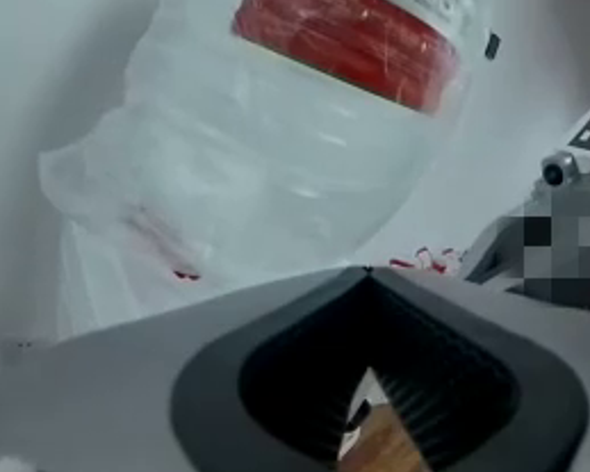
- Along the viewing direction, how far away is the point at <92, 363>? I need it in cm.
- About 7.3 centimetres.
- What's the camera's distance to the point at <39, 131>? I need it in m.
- Maybe 0.416 metres.
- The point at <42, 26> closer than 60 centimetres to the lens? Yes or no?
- yes
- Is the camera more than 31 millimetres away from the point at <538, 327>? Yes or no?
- yes
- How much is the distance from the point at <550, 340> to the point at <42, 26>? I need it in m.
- I get 0.545 metres.
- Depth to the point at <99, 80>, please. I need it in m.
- 0.419 metres, roughly.
